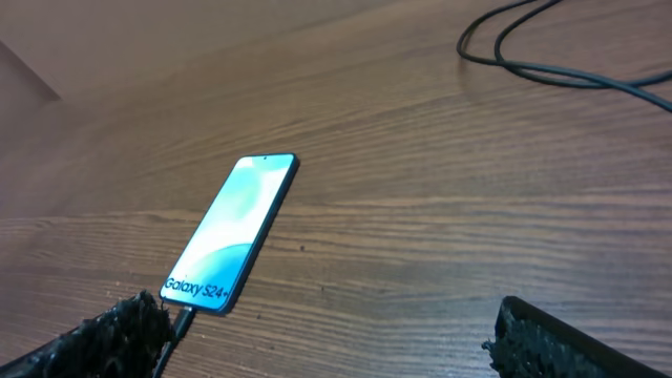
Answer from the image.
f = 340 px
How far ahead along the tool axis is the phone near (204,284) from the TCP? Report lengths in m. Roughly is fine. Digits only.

0.14

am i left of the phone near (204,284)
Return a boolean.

False

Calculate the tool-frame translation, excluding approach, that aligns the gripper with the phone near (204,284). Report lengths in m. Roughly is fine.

0.10 left, then 0.11 down

